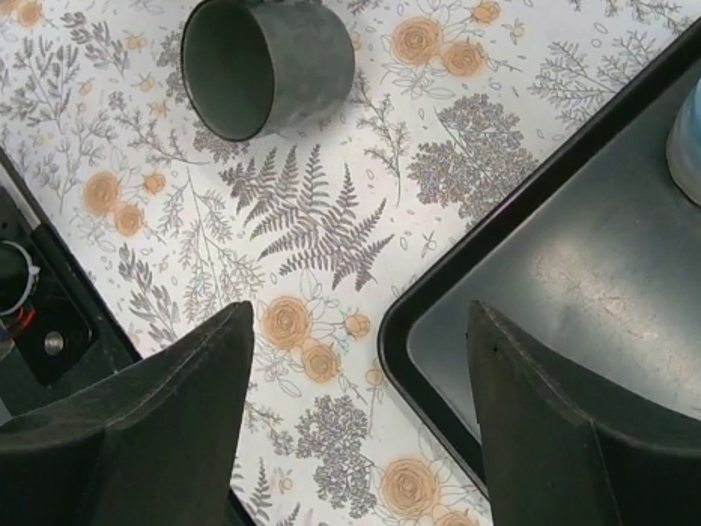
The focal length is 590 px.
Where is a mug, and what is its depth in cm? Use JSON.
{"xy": [265, 65], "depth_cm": 37.6}
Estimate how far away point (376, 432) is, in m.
0.415
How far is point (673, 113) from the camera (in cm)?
38.8
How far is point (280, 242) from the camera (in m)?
0.461
